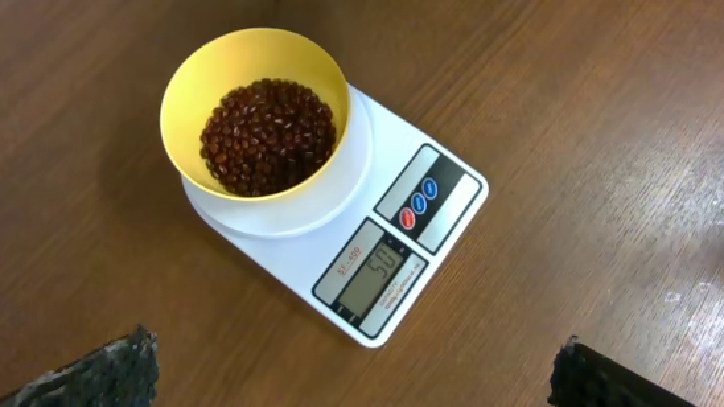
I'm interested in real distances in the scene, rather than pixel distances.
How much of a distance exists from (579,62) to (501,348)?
0.25 metres

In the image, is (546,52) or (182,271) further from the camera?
(546,52)

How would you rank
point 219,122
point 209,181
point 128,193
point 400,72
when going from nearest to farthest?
point 209,181
point 219,122
point 128,193
point 400,72

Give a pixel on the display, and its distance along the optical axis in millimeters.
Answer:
(374, 270), 304 millimeters

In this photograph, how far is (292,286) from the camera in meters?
0.30

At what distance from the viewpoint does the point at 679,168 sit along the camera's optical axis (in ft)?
1.13

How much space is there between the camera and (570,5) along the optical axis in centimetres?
39.4

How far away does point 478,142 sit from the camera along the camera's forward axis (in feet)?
1.16

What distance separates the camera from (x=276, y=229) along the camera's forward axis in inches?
11.69

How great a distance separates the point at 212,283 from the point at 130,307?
0.06 m

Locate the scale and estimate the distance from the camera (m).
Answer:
(381,122), 0.334 m

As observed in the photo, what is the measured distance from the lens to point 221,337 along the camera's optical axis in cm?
30.9

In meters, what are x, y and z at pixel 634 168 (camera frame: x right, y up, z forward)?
(0.221, 0.028, 0.345)

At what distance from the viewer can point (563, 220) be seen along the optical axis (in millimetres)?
333

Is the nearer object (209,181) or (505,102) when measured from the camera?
(209,181)

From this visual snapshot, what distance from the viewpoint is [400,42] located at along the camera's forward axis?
384 mm

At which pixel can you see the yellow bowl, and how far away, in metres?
(189,85), 0.287 metres

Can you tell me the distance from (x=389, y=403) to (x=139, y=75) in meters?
0.34

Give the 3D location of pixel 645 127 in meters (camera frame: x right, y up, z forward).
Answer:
(0.237, 0.063, 0.356)

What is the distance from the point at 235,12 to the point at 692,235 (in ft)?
1.41
